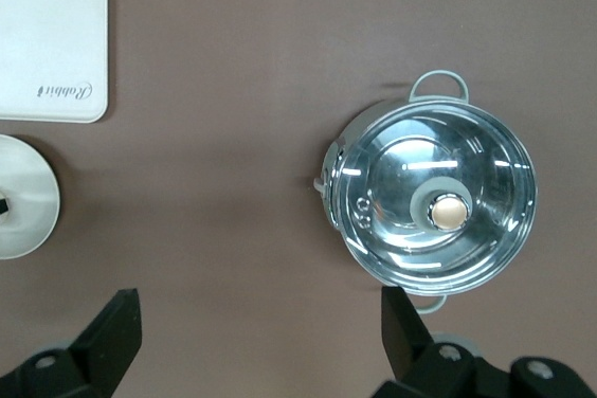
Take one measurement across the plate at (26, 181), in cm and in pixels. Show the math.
Physical span ≈ 19.9 cm
Edges: (3, 134), (3, 259)
Span in the image = 259 - 134 = 125 px
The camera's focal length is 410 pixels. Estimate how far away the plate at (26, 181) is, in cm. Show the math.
Depth = focal length × physical span / span in the image = 410 × 19.9 / 125 = 65.3 cm
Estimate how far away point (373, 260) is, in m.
0.510
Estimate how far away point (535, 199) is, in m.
0.485
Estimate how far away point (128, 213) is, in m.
0.647
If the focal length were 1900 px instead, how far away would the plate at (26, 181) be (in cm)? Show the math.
Depth = focal length × physical span / span in the image = 1900 × 19.9 / 125 = 302.5 cm
